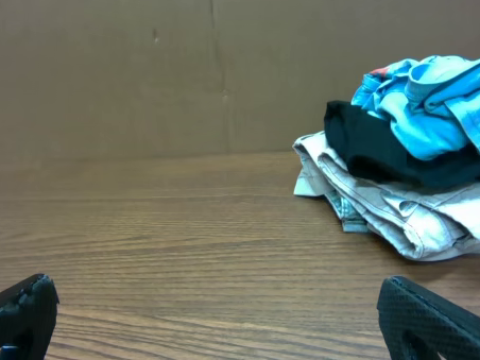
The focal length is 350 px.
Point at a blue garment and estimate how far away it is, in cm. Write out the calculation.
Location: (455, 101)
Edges: (452, 56), (465, 145)
Span in pixels = sqrt((465 - 452)^2 + (145 - 56)^2) = 90 px
Actual span ≈ 8.2 cm
Depth = focal length * actual span / span in pixels = 350 * 8.2 / 90 = 31.9 cm
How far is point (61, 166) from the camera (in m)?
0.70
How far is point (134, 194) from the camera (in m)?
0.55
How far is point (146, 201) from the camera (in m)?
0.53
